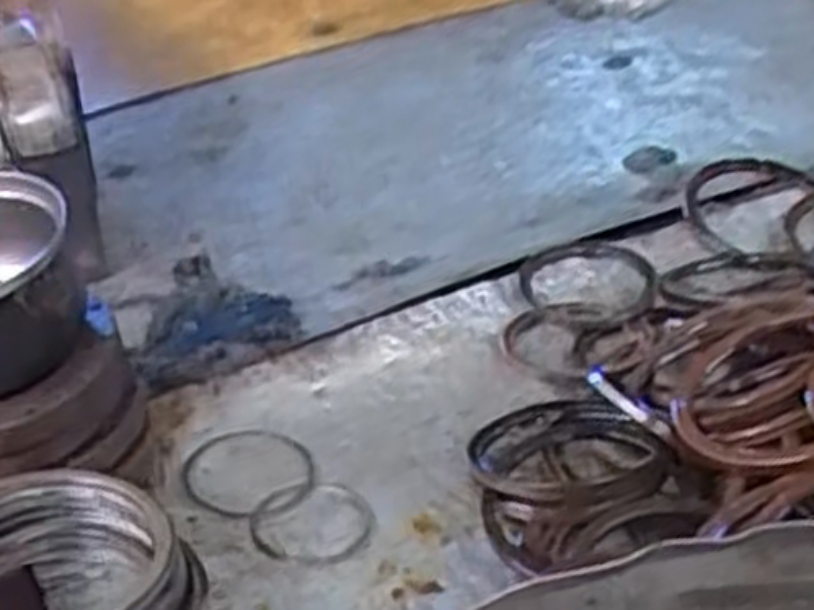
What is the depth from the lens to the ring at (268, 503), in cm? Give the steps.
Opposite edges: (179, 475), (318, 475)
Actual size parallel to the image plane ≈ 13.5 cm
Size in pixels = 318 - 179 = 139 px
Focal length ≈ 1180 px
Depth = focal length × actual size / size in pixels = 1180 × 13.5 / 139 = 114.6 cm
